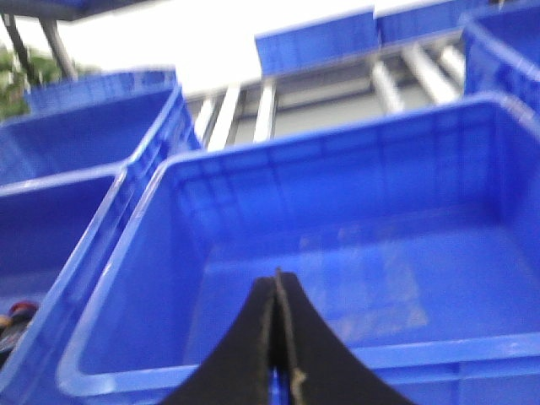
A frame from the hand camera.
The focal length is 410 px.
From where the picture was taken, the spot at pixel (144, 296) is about 43.1 cm away.
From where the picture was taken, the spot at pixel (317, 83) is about 118.2 cm away.
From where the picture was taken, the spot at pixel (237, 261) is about 59.8 cm away.
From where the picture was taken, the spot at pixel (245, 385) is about 6.6 cm away.
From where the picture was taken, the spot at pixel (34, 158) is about 94.1 cm away.
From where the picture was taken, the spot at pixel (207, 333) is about 50.8 cm away.
